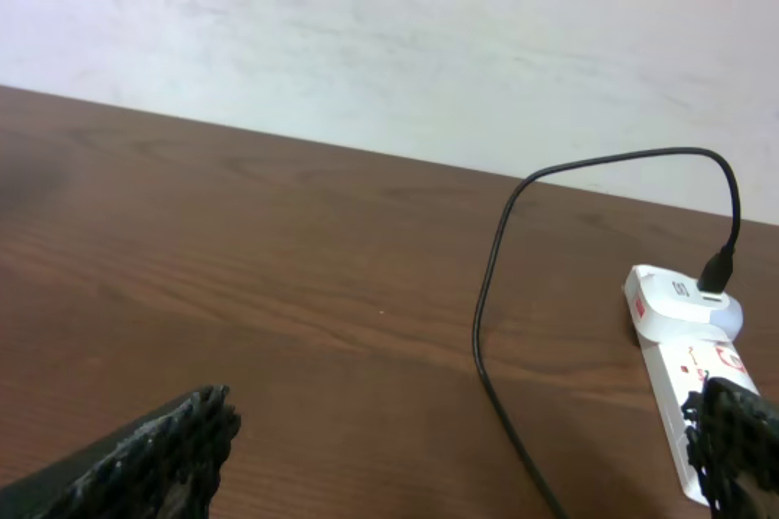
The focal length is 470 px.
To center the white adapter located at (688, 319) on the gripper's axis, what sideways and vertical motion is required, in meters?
0.161 m right, then 0.100 m down

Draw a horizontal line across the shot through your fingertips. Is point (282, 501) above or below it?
below

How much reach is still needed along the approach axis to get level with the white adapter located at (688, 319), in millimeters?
201 mm

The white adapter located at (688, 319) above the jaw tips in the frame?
yes

